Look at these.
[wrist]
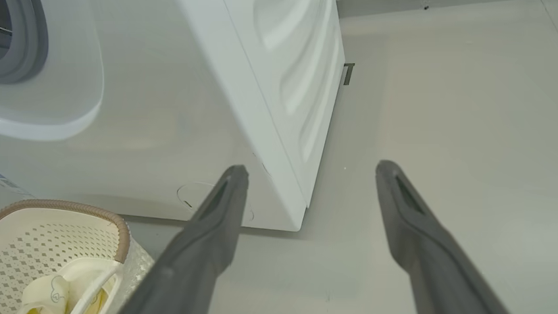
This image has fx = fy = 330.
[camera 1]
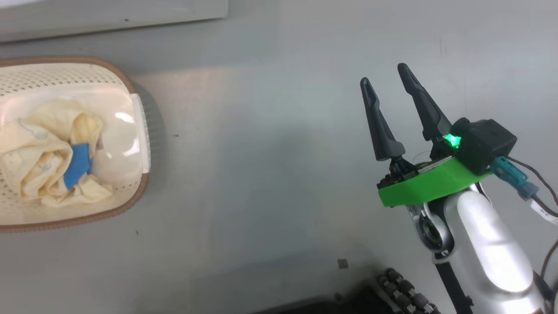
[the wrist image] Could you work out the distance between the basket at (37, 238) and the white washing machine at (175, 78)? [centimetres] 44.2
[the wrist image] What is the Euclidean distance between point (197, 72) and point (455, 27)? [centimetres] 69.8
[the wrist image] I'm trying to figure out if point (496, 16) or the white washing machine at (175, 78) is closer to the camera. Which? white washing machine at (175, 78)
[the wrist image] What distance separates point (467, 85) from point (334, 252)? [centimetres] 41.9
